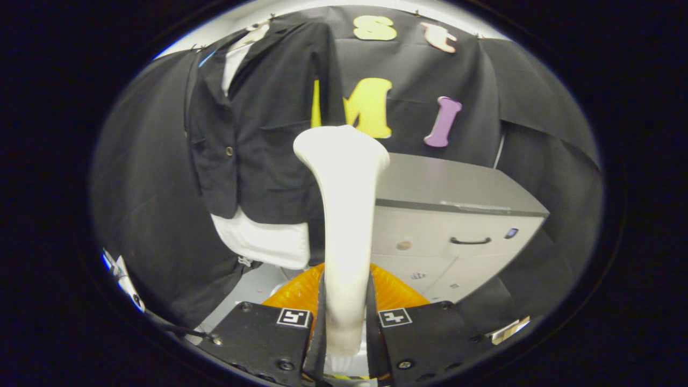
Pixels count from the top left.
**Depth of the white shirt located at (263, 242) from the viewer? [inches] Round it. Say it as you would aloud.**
fifteen inches

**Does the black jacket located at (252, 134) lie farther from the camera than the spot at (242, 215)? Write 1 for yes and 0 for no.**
0

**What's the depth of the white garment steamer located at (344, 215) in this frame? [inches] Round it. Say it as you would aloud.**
five inches

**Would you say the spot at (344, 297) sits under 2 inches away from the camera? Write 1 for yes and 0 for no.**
0

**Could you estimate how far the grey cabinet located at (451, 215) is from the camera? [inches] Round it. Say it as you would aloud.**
ten inches

